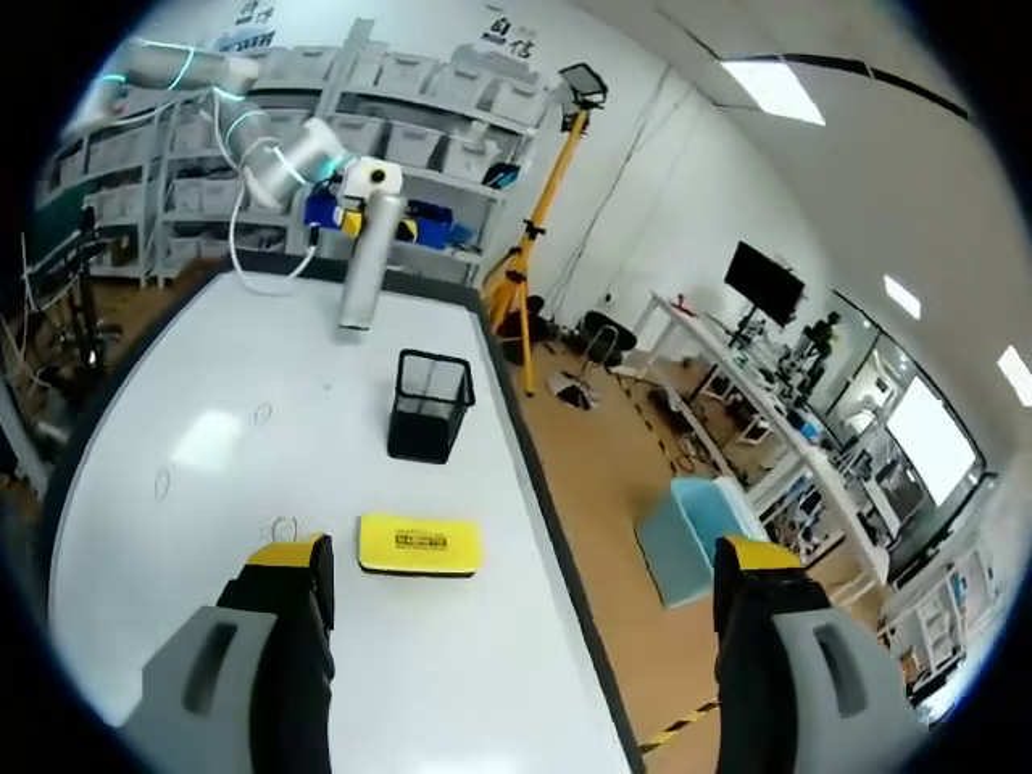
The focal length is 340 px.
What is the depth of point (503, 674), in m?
0.216
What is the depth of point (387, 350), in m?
0.497
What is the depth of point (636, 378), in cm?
280.6
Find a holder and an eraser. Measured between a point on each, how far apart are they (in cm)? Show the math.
Holder: at (429, 407), depth ≈ 31.5 cm
Eraser: at (420, 544), depth ≈ 26.3 cm
Gap across the image ≈ 11.7 cm
Depth gap = 31.5 − 26.3 = 5.2 cm
Distance = √(gap across the image² + depth gap²) = √(11.7² + 5.2²) = 12.8 cm
